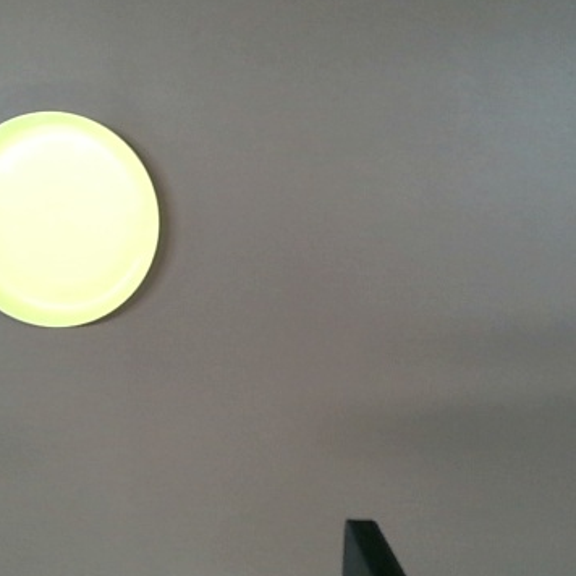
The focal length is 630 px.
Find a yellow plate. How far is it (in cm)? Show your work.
Pixel: (54, 220)
Edge pixels: (54, 112), (54, 326)
Apparent size = 326 - 112 = 214 px
Real size ≈ 18.6 cm
Depth = focal length * real size / apparent size = 630 * 18.6 / 214 = 54.8 cm
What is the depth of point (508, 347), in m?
0.551
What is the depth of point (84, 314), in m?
0.558
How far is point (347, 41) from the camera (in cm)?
52.3
